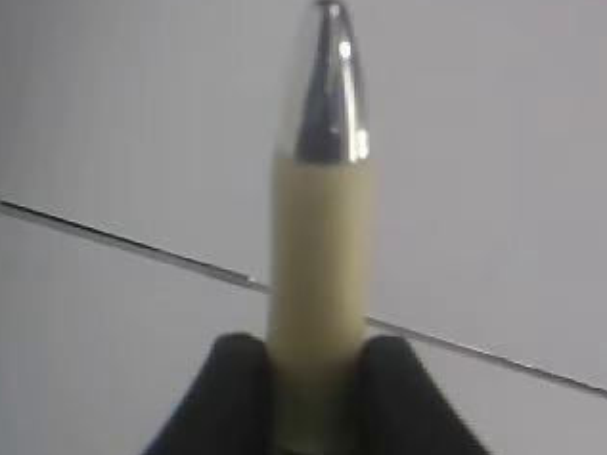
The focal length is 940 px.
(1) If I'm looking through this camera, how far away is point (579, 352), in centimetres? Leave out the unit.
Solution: 94.1
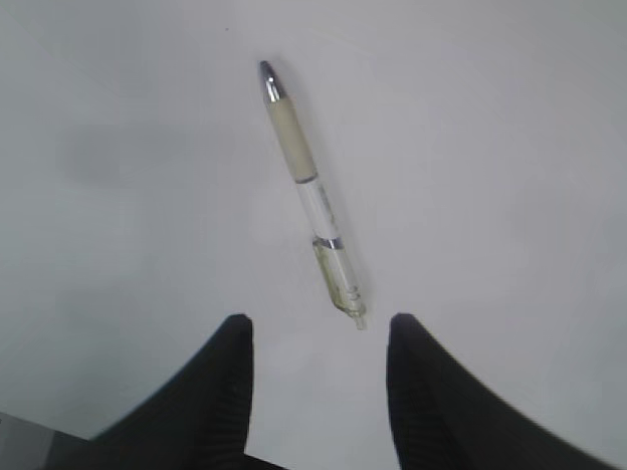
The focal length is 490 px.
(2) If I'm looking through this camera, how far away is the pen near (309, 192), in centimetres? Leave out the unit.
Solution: 23.3
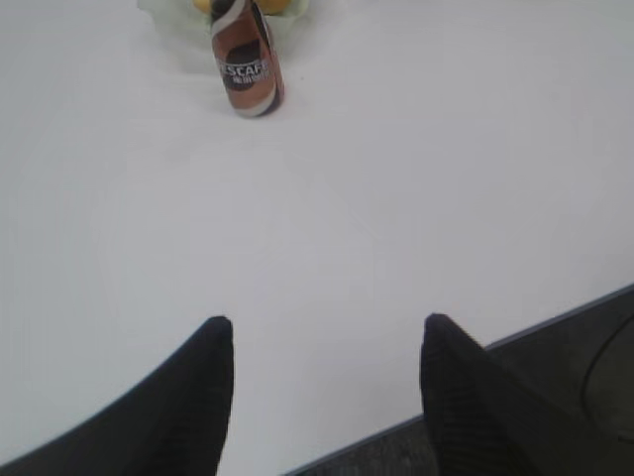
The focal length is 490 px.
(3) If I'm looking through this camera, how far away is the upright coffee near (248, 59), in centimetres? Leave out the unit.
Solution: 44.2
